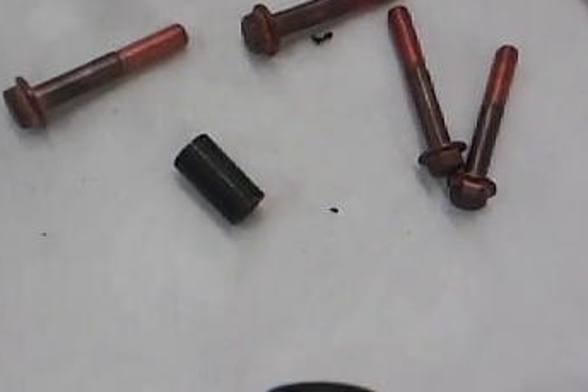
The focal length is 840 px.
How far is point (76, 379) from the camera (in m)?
0.323
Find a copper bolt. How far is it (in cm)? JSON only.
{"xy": [29, 103], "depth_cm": 31.9}
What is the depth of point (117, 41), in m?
0.345
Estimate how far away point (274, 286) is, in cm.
34.3
